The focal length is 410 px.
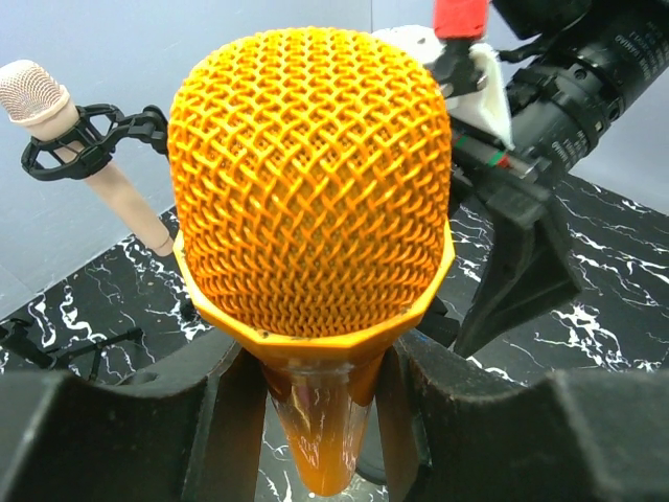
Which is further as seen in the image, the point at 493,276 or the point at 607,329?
the point at 607,329

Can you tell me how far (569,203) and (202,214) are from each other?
0.705 metres

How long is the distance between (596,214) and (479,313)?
522 mm

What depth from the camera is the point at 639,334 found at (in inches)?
19.72

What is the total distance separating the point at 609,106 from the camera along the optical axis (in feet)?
0.674

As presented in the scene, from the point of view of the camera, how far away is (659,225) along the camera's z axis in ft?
1.956

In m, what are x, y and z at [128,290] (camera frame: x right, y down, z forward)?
(-0.305, 0.055, 0.625)

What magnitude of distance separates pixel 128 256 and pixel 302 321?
68.0cm

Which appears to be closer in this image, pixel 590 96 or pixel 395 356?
pixel 395 356

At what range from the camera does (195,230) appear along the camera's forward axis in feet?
0.217

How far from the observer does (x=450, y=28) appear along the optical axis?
15.0cm

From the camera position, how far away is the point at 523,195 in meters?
0.172

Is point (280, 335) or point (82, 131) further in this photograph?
point (82, 131)

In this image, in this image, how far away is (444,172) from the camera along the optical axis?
0.227ft

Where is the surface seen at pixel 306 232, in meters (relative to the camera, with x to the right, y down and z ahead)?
(-0.003, -0.003, 0.060)

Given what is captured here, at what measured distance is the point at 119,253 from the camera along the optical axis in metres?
0.674

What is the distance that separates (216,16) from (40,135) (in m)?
0.390

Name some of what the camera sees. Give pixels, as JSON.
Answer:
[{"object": "slim orange mesh-headed microphone", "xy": [314, 179]}]
